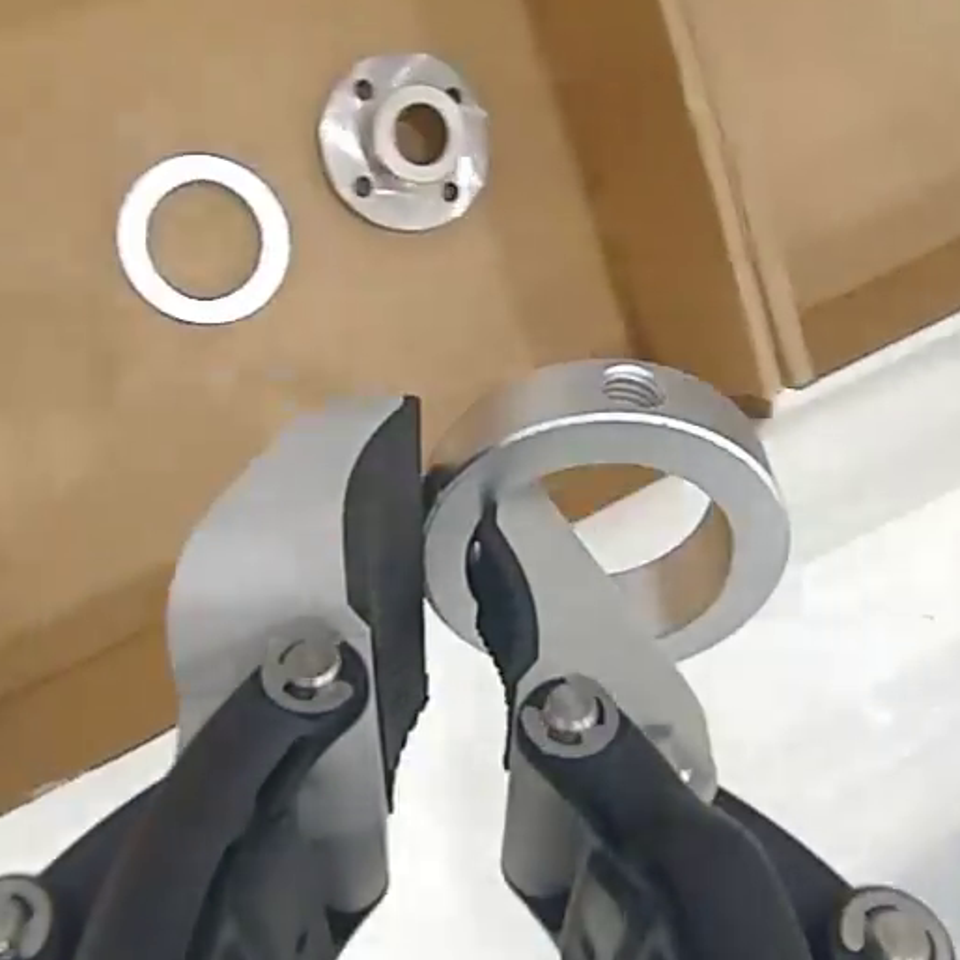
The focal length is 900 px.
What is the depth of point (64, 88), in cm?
26.3
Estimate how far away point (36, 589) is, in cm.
28.4
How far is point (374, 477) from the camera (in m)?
0.115
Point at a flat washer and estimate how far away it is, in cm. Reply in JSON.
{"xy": [139, 234], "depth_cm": 26.5}
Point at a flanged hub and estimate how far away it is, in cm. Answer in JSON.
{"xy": [352, 139], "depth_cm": 28.3}
